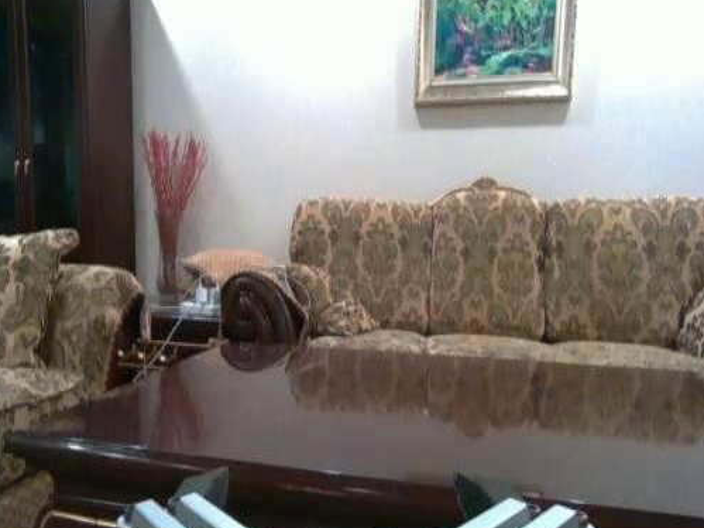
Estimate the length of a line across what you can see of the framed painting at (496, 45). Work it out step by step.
Physical span ≈ 78.9 cm
Opposite edges: (418, 45), (572, 45)
Span in the image = 572 - 418 = 154 px
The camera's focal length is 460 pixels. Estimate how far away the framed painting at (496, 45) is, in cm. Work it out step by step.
Distance = focal length · physical span / span in the image = 460 · 78.9 / 154 = 235.7 cm
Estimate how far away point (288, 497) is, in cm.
59.8
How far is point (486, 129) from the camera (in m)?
2.526
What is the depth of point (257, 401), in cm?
86.6
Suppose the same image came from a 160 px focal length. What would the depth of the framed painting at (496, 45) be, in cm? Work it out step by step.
Distance = focal length · physical span / span in the image = 160 · 78.9 / 154 = 82.0 cm
